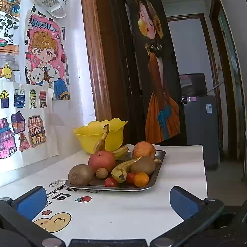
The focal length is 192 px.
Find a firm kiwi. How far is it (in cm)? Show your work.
Pixel: (81, 174)
Opposite edges: (68, 173), (94, 177)
Span in pixels = sqrt((94 - 68)**2 + (177 - 173)**2) = 26 px
True span ~ 5.7 cm
Distance = focal length * true span / span in pixels = 192 * 5.7 / 26 = 42.1 cm
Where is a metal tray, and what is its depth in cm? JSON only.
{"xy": [153, 179], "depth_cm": 38.1}
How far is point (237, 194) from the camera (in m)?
1.330
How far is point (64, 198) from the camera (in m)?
0.373
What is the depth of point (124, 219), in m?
0.273
